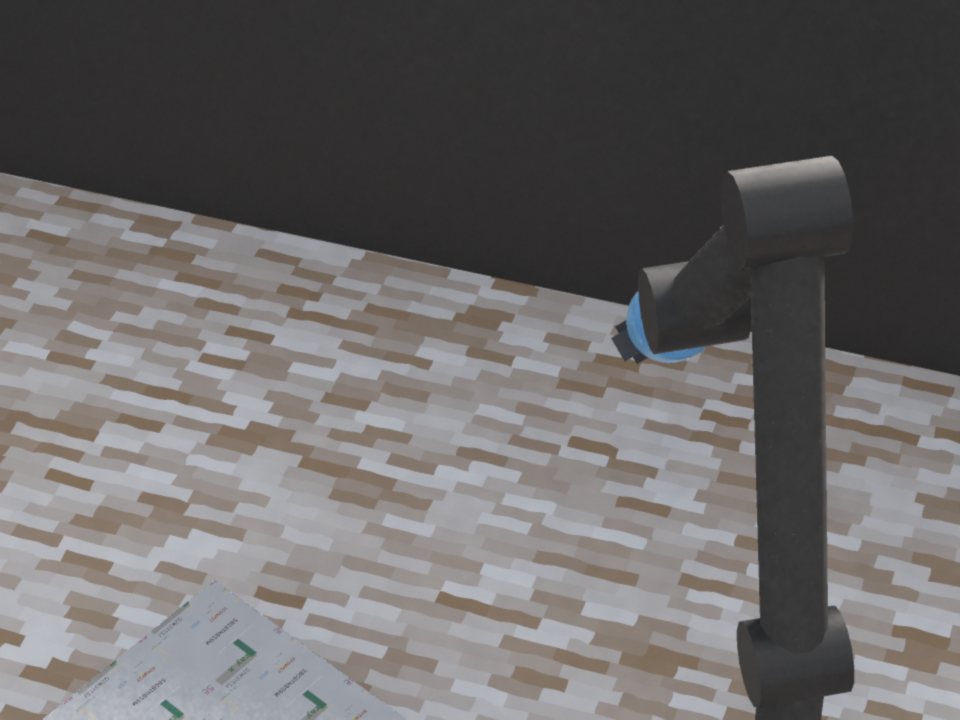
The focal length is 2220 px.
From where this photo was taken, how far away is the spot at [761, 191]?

1.26 m

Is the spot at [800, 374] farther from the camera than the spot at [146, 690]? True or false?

false

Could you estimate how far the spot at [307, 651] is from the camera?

1.58 m

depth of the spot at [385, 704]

1.54 m

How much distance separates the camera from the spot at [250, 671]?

1.57 m

